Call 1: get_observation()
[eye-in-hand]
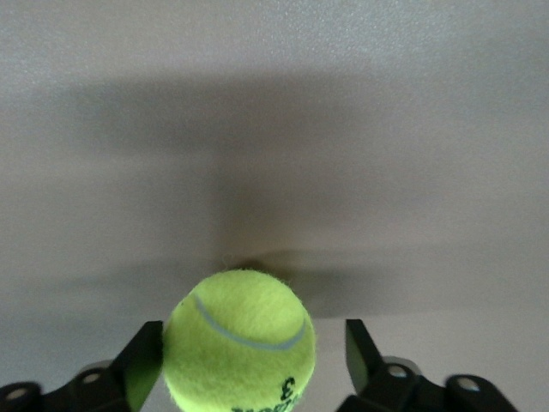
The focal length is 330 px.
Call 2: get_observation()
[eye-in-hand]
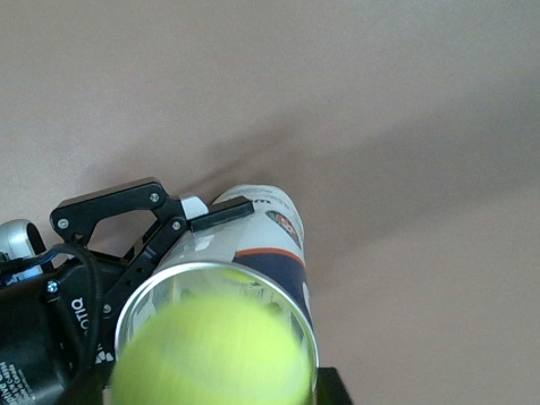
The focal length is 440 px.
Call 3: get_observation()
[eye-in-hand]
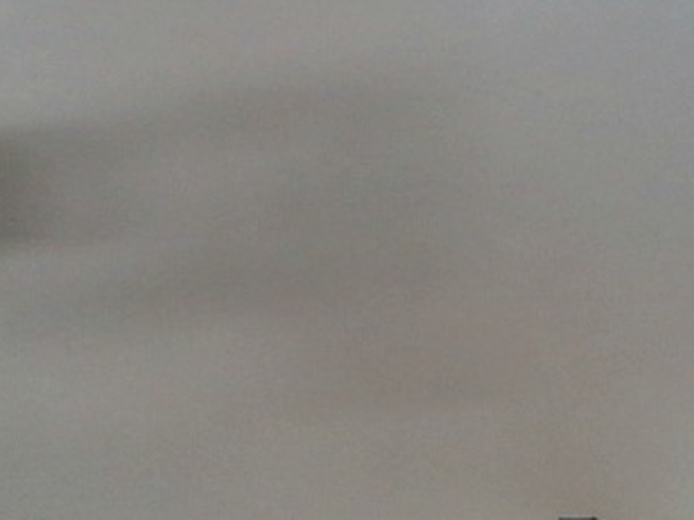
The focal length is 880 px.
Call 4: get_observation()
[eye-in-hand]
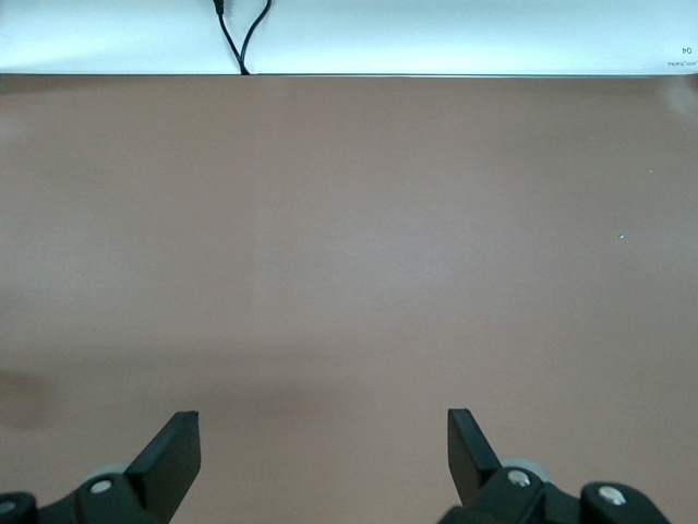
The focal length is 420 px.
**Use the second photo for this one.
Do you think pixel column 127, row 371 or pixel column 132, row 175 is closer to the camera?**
pixel column 127, row 371

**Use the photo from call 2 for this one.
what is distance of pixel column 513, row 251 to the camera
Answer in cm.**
36

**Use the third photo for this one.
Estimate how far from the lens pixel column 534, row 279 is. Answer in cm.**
57

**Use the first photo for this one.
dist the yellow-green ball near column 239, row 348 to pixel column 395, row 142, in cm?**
11

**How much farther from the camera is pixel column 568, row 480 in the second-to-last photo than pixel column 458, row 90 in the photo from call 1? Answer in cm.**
48

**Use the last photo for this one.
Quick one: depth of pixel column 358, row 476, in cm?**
64

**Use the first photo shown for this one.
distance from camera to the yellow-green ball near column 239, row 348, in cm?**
13

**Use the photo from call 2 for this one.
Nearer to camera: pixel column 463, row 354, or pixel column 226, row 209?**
pixel column 226, row 209

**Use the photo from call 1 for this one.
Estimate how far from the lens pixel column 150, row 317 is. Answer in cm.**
19

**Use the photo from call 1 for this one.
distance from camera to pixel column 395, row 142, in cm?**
15

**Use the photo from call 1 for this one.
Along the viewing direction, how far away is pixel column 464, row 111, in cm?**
14

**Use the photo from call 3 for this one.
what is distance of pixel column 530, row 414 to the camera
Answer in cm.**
60

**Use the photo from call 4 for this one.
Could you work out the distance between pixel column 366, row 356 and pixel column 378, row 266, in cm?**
14

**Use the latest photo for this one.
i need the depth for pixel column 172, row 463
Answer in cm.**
13

